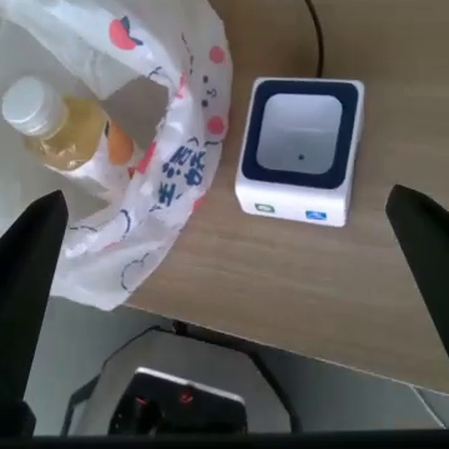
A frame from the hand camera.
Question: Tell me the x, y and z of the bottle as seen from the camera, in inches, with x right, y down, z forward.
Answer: [-3.4, -2.3, 12.3]

